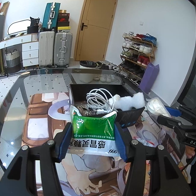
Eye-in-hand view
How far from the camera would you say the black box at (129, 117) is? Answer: 8.6 inches
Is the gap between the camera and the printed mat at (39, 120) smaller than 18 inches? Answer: yes
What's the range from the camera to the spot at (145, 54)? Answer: 48.9 inches
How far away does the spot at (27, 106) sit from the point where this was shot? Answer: 9.1 inches
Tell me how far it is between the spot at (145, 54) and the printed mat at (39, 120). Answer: 62.9 inches
